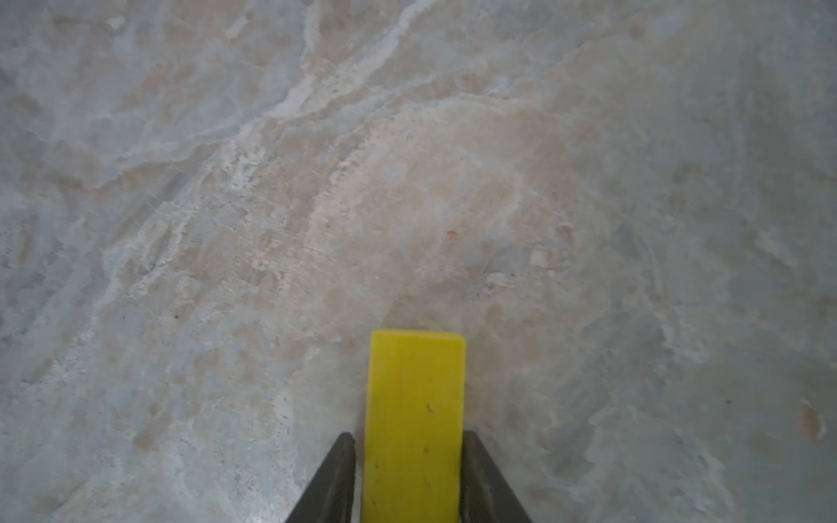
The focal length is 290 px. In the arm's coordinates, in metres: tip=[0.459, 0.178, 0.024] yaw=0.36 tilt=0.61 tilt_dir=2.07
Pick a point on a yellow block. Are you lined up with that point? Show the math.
Yellow block: pixel (414, 385)
Going straight down, the gripper lands at: (407, 444)
Offset right in the image: about 0.003 m
Offset up in the image: about 0.019 m
Image right, in the arm's axes = (cos(yaw), sin(yaw)) = (cos(0.36), sin(0.36)) = (0.936, 0.352)
Image up, in the arm's axes = (-sin(yaw), cos(yaw)) = (-0.352, 0.936)
Move = offset right * image right + offset up * image up = 0.003 * (0.936, 0.352) + 0.019 * (-0.352, 0.936) = (-0.004, 0.019) m
New position = tip + move = (0.459, 0.178) + (-0.004, 0.019) = (0.455, 0.197) m
Distance to move = sqrt((-0.004)^2 + 0.019^2) = 0.019 m
Lined up (within 0.02 m)? 0.019 < 0.02, so yes
